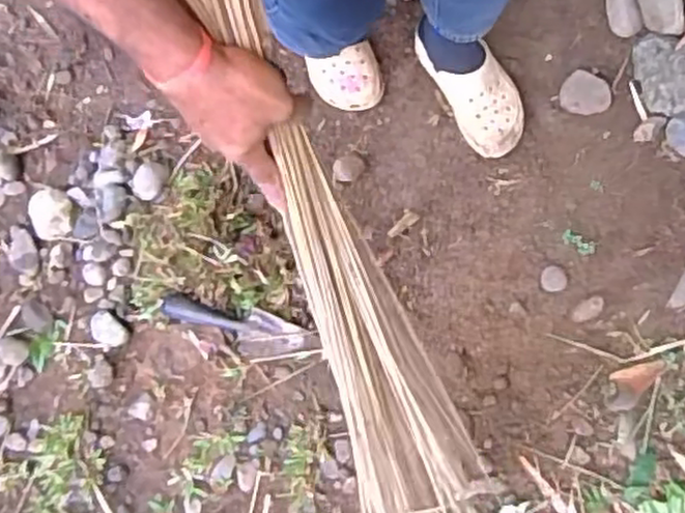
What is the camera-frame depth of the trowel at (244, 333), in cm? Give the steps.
Opposite edges: (163, 299), (320, 351)
True size across the view ≈ 24.5 cm
Size in the image = sqrt((320 - 163)^2 + (351 - 299)^2) = 165 px
Focal length ≈ 740 px
Distance from the camera = focal length * true size / size in the image = 740 * 24.5 / 165 = 109.9 cm
